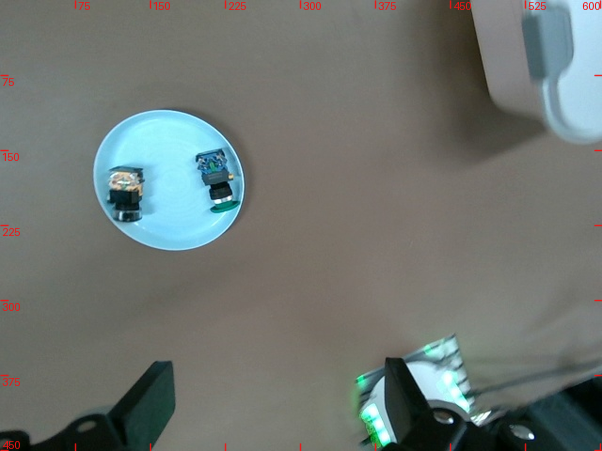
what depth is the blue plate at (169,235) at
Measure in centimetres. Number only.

50.7

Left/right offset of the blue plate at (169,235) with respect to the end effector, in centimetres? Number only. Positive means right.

-17.7

